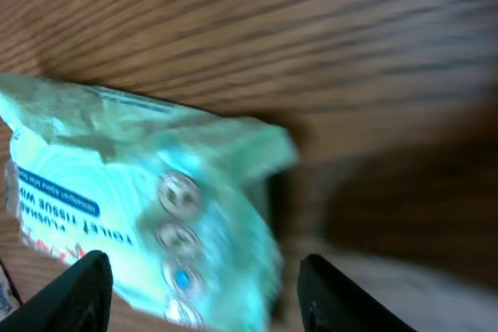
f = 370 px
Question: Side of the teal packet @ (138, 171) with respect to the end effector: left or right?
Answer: left

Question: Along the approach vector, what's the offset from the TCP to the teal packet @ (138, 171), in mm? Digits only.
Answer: 21

